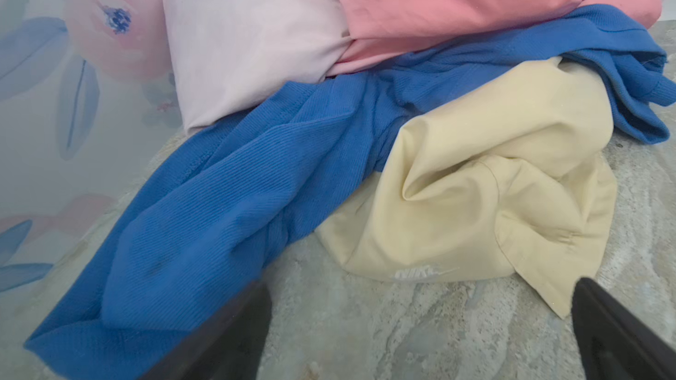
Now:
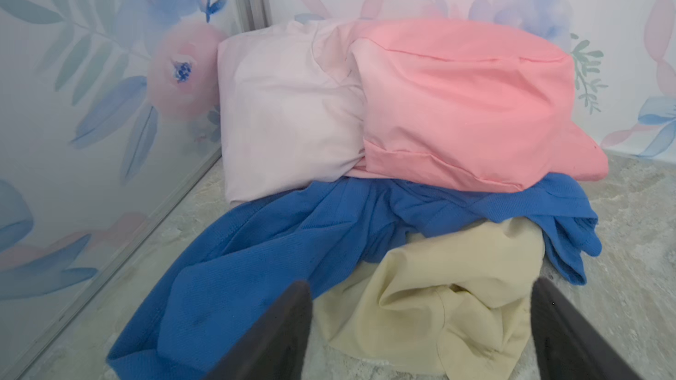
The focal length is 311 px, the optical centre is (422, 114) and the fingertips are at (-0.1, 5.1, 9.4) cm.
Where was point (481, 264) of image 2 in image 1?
[534, 107]
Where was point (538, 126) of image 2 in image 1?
out of view
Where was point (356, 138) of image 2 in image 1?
[335, 20]
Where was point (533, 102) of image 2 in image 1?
out of view
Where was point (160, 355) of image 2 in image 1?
[106, 325]
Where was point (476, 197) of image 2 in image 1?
[506, 38]
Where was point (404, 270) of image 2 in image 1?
[428, 143]
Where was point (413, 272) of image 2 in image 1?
[442, 141]
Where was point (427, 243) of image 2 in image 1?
[454, 102]
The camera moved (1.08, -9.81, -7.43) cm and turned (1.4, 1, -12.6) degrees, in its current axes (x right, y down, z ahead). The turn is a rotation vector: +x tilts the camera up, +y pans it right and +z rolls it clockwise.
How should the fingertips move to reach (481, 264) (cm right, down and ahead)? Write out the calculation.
Same point in image 1: (534, 107)
Lens distortion: small, but non-square pixels can throw off triangulation
Estimated depth ≈ 25.1 cm
Right of the camera ≈ 4.8 cm
Down from the camera ≈ 11.3 cm
Offset = (right, down, depth) - fingertips = (4.8, 11.3, 25.1) - (-0.1, 5.1, 9.4) = (4.9, 6.2, 15.7) cm
Between the fingers? no
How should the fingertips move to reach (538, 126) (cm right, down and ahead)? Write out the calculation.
Same point in image 1: out of view, so can't triangulate
Estimated depth ≈ 24.4 cm
Right of the camera = (x - centre x) · depth / focal length = (538 - 422) · 24.4 / 311 = 9.1 cm
Down from the camera = (y - centre y) · depth / focal length = (126 - 114) · 24.4 / 311 = 0.9 cm
Offset = (right, down, depth) - fingertips = (9.1, 0.9, 24.4) - (-0.1, 5.1, 9.4) = (9.2, -4.2, 15.0) cm
Between the fingers? no
